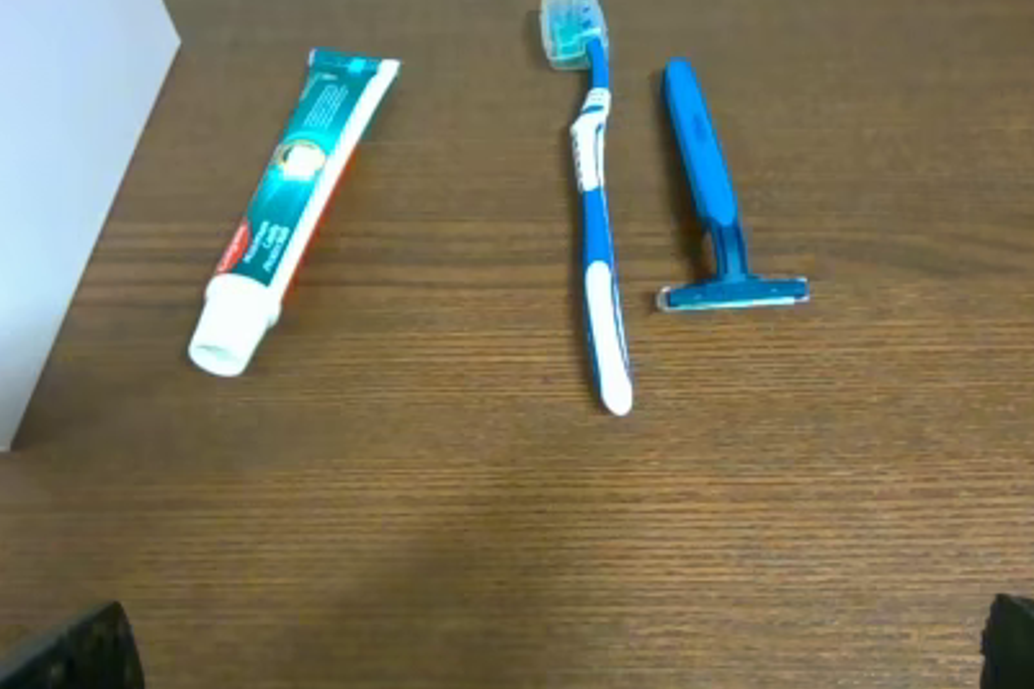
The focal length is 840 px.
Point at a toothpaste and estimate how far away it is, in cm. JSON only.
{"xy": [349, 78], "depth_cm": 30.9}
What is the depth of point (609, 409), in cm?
23.7
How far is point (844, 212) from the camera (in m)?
0.28
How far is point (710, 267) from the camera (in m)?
0.27
